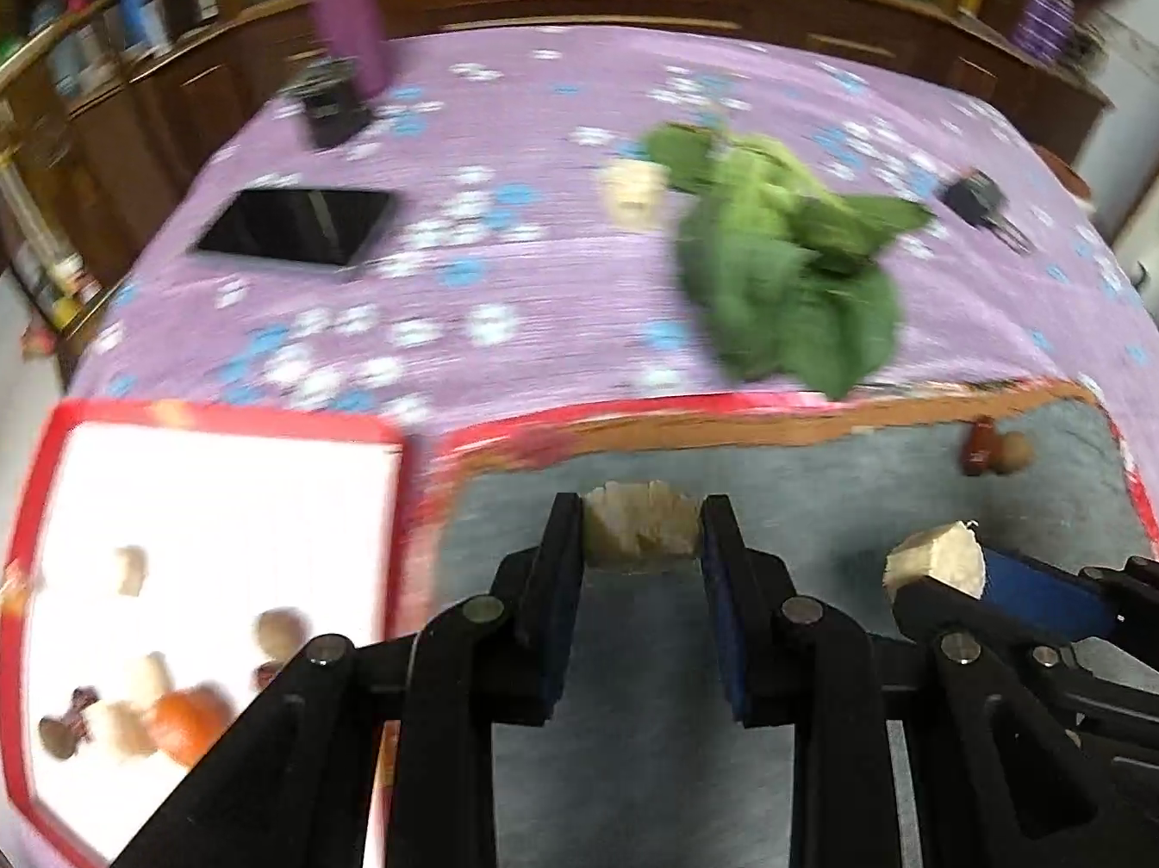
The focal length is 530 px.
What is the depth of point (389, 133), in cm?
36.1
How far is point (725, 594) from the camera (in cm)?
8.8
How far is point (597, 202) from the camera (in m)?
0.317
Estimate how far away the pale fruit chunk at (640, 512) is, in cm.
11.6
